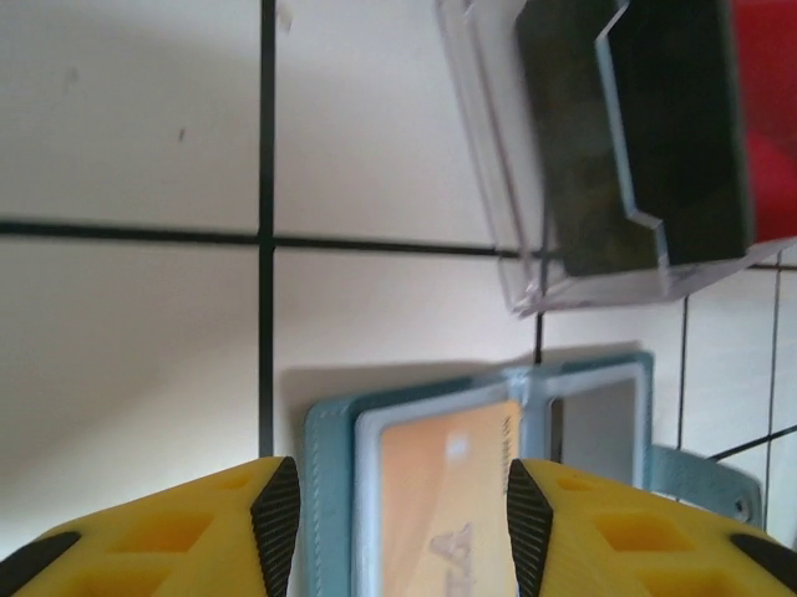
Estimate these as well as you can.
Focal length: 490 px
Q1. Please estimate the fingertips' distance from the tan card. A rough figure will do. Tell me briefly.
A1. I'd put it at 5 cm.

